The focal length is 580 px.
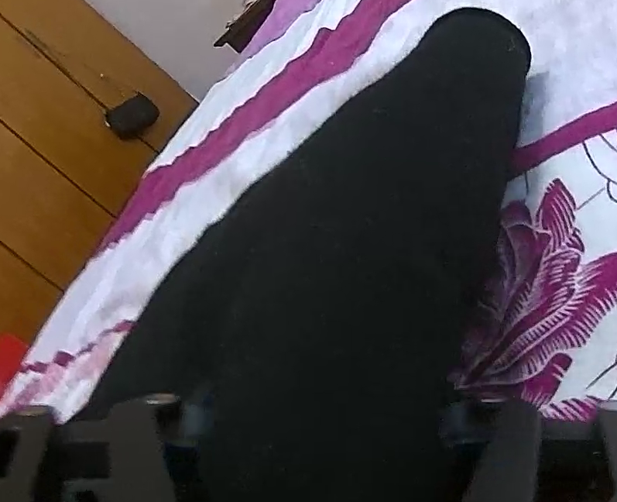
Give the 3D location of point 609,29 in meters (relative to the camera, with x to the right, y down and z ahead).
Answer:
(0.112, -0.082, 0.182)

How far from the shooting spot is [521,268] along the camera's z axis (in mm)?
161

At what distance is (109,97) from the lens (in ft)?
7.863

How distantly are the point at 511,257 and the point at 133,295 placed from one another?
0.346 m

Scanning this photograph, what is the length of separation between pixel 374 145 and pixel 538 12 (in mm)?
143

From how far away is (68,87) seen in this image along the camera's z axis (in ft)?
7.435

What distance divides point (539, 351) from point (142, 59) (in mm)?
2763

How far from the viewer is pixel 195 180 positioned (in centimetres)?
59.9

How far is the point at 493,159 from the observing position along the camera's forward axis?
14.9cm

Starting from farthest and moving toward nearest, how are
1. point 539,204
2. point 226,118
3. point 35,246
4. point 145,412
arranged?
point 35,246, point 226,118, point 539,204, point 145,412

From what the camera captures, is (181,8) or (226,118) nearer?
(226,118)

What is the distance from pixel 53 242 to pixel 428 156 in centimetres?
213.9

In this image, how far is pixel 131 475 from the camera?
2.78 inches

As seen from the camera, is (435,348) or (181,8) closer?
(435,348)

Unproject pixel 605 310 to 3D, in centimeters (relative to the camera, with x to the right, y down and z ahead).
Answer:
(7.2, 1.5, 12.7)

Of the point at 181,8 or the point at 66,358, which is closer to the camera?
the point at 66,358

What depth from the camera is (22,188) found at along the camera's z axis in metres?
2.007

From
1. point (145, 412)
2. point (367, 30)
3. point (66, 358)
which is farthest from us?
point (66, 358)

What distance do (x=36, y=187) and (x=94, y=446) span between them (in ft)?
7.330

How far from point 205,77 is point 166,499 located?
108.30 inches

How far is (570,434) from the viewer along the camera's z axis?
0.083 meters

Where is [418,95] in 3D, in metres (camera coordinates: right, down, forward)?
(0.031, -0.044, 0.157)

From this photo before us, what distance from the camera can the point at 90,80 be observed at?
2355 mm
